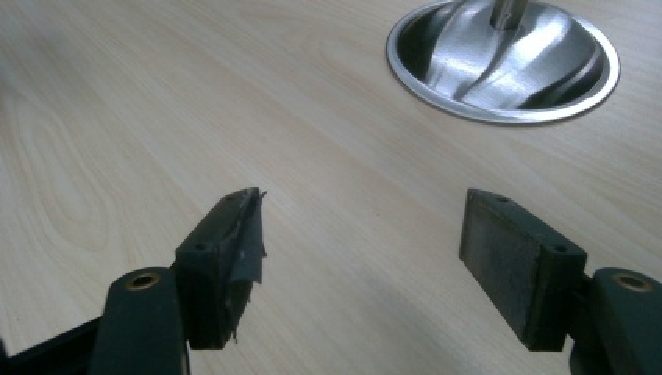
[request] Depth of the spot at <476, 113> from the viewer? Tell me briefly.
[reply] I'd say 0.197 meters.
[request] What's the camera depth reading for the spot at <136, 82>? Tell me briefly.
[reply] Depth: 0.246 meters.
[request] What is the depth value of the spot at <605, 202>? Tell me briefly.
[reply] 0.161 meters from the camera.
